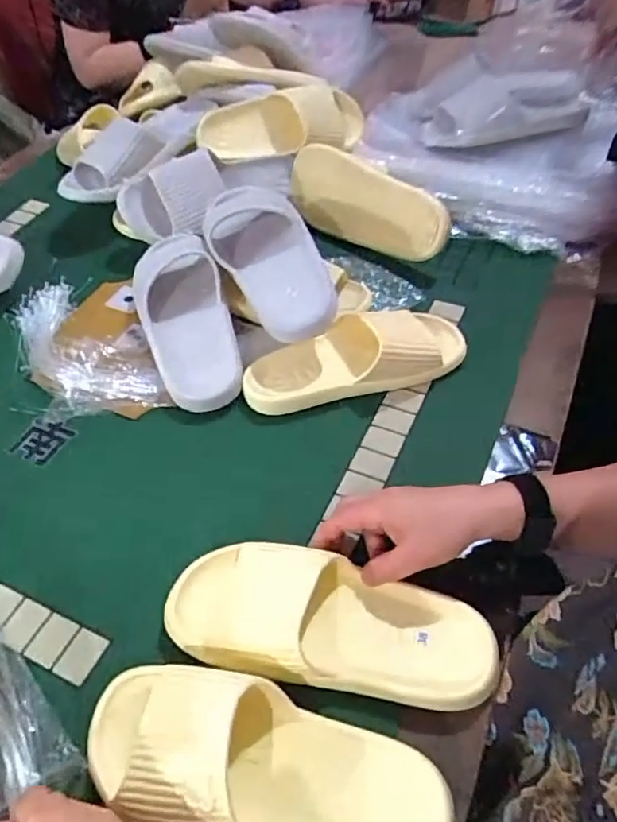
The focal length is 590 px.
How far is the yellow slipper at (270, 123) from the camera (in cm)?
88.7
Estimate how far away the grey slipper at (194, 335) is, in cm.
68.5
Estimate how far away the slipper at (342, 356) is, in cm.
65.4
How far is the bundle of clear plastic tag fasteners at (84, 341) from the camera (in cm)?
69.2
